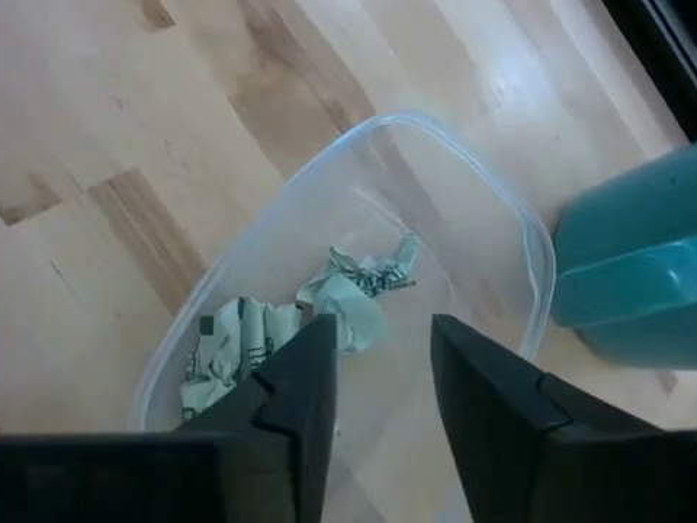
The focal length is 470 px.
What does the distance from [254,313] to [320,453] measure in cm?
8.7

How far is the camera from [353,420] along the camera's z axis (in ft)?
0.579

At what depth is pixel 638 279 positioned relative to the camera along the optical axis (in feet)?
0.537

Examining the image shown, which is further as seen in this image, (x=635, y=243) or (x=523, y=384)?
(x=635, y=243)

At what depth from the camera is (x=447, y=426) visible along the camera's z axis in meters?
0.099

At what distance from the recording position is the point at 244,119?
0.611ft

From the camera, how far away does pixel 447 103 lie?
232mm

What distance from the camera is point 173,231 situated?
165mm

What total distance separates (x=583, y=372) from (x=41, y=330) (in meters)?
0.227

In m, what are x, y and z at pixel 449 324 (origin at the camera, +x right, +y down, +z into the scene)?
(0.022, 0.014, 0.104)

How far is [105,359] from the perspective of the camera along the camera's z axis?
0.486ft

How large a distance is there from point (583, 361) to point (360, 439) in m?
0.124

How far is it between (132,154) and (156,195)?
0.054 feet

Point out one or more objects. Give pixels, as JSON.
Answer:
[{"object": "clear plastic tub", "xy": [491, 189]}]

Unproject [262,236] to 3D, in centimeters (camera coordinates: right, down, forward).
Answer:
(-3.2, -1.0, 17.8)

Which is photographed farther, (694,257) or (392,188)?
(392,188)

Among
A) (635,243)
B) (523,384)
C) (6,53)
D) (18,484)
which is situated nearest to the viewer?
(18,484)

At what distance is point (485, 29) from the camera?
256 mm
